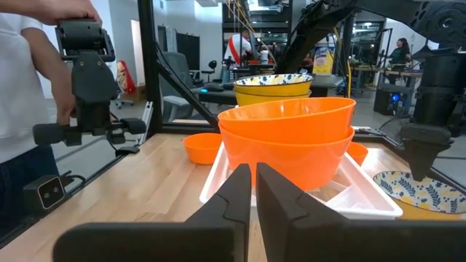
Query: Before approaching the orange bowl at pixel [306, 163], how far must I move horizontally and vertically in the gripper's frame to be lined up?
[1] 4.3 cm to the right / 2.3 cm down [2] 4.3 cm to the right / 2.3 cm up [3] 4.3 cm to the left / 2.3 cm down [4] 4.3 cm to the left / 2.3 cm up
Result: 1
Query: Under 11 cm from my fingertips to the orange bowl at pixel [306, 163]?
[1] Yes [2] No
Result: 1
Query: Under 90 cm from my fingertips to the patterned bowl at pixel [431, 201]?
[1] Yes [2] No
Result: 1
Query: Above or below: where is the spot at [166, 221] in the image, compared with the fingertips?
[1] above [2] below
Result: 2
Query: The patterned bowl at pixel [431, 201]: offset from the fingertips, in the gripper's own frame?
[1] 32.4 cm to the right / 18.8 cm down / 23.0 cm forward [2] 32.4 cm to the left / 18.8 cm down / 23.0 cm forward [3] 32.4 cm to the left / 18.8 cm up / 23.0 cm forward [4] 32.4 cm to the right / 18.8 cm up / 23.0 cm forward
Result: 1
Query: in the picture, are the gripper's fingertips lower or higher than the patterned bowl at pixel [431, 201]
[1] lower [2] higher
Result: 2
